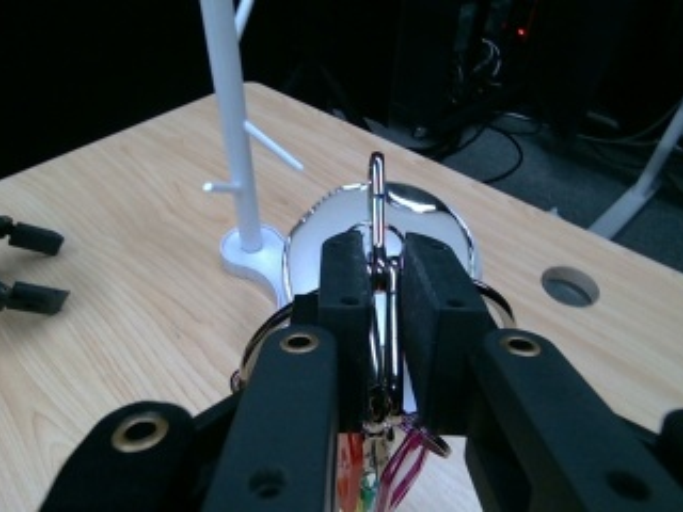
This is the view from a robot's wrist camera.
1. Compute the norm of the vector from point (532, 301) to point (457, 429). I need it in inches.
13.6 inches
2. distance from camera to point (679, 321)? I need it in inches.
15.0 inches
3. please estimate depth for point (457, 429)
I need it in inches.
3.2 inches
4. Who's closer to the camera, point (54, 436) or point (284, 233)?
Point (54, 436)
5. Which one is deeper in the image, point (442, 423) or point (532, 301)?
Point (532, 301)
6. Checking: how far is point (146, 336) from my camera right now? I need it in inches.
14.8 inches
